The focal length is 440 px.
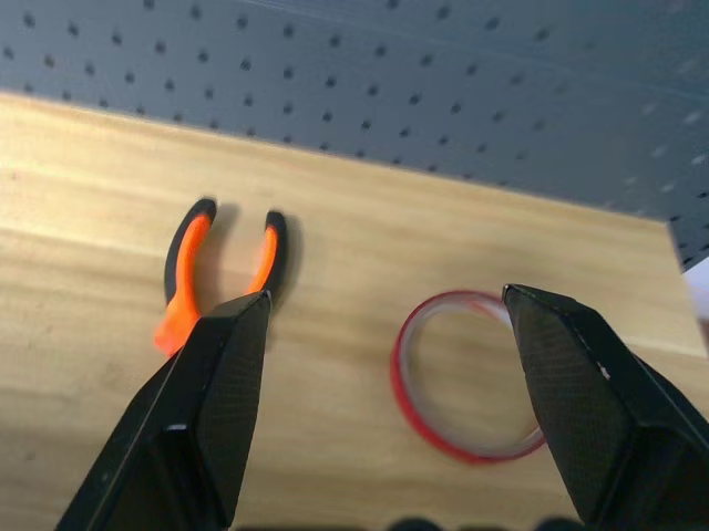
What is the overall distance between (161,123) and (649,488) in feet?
1.025

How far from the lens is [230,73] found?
255mm

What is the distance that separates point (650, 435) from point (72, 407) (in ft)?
0.704

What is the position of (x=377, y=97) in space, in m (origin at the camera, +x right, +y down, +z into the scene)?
(0.016, -0.099, 0.256)

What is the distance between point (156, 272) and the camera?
230 mm

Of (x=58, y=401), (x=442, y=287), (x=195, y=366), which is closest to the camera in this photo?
(x=195, y=366)

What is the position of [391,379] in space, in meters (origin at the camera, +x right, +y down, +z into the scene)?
(0.021, 0.057, 0.219)

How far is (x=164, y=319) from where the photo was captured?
0.216 metres

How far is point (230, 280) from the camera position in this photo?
0.233 m

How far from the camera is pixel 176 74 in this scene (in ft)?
0.848

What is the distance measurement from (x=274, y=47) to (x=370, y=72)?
55 millimetres

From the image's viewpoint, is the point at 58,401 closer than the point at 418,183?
Yes

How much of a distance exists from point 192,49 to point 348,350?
18.9 cm

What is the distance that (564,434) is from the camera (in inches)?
3.04

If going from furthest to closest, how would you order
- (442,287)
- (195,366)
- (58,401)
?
(442,287) > (58,401) > (195,366)

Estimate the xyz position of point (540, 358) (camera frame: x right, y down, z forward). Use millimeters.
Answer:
(38, 19, 88)

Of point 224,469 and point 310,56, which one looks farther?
point 310,56

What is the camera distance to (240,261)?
242 mm

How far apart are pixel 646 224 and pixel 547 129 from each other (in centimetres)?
11.9

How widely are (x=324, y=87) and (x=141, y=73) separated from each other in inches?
4.40

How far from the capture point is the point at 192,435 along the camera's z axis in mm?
60

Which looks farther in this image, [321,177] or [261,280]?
[321,177]

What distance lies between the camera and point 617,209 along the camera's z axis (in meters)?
0.310
